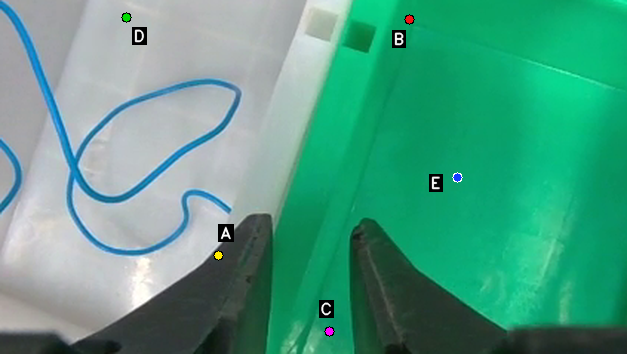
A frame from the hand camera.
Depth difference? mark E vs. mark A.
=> About 0.099 meters.
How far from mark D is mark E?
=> About 0.134 meters.
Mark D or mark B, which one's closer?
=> Mark B.
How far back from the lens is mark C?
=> About 0.218 meters.
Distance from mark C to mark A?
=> About 0.110 meters.
